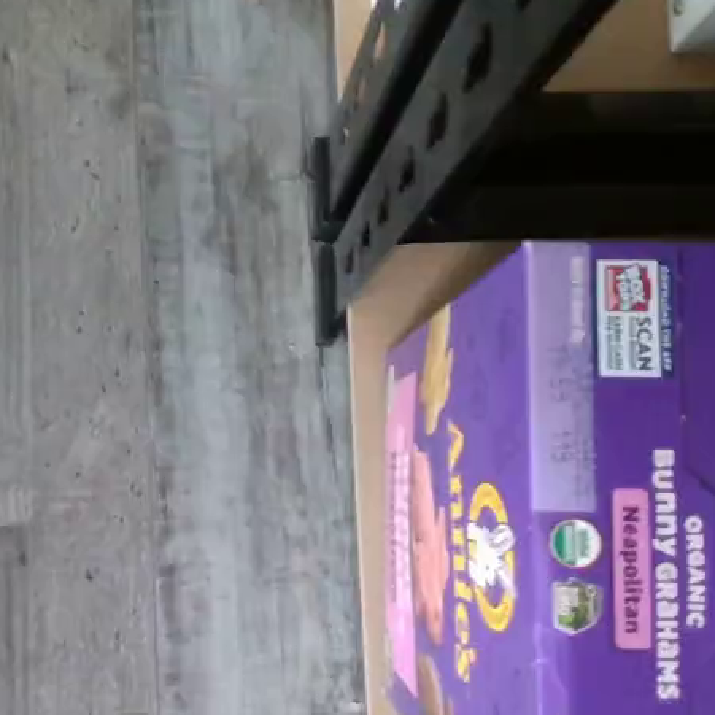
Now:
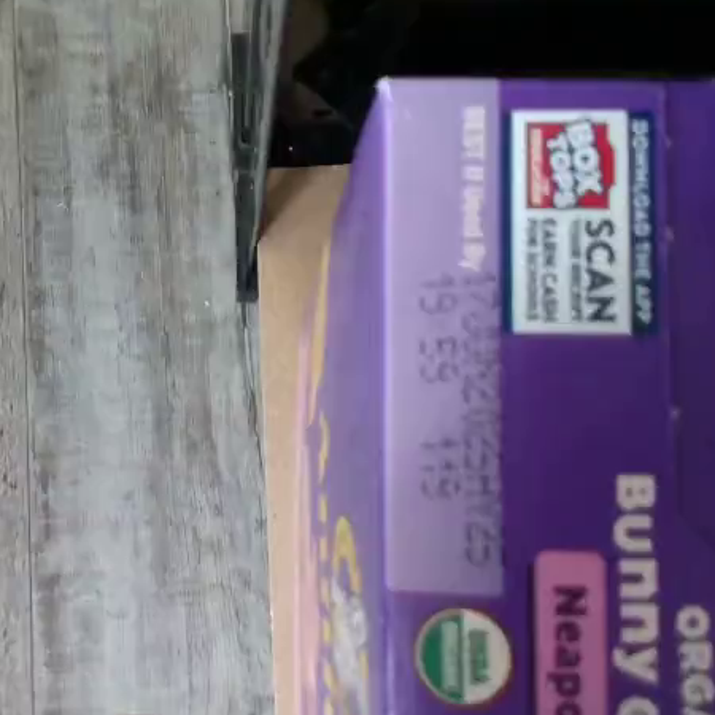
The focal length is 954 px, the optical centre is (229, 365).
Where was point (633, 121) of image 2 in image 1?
[660, 266]
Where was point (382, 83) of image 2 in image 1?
[526, 243]
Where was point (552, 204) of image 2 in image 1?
[618, 308]
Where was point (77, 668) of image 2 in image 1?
[192, 639]
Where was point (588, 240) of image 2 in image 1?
[638, 328]
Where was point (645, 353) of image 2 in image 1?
[668, 387]
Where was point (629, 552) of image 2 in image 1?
[660, 488]
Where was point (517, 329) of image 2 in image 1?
[602, 374]
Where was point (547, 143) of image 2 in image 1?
[616, 277]
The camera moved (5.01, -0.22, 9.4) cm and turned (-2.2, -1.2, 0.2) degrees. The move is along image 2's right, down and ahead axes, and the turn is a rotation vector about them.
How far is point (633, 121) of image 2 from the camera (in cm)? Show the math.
Same point in image 1: (660, 266)
Lens distortion: small
Corrected for the turn = (660, 266) rotated by (2.2, 1.2, -0.2) degrees = (686, 226)
Parallax in y = 226 − 121 = 105 px
Pixels from centre = 226 − 365 = -139 px
Depth = (focal length × move down − pixels from centre × move ahead) / parallax = (954 × (-0.22) − (-139) × 9.4) / 105 = (-209.88 − (-1306.6)) / 105 = 1096.72 / 105 = 10.4 cm
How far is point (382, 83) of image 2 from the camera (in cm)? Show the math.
Same point in image 1: (526, 243)
Lens distortion: small
Corrected for the turn = (526, 243) rotated by (2.2, 1.2, -0.2) degrees = (549, 204)
Parallax in x = 549 − 382 = 167 px
Pixels from centre = 549 − 229 = 320 px
Depth = (focal length × move right − pixels from centre × move ahead) / parallax = (954 × 5.01 − 320 × 9.4) / 167 = (4779.54 − 3008) / 167 = 1771.54 / 167 = 10.6 cm
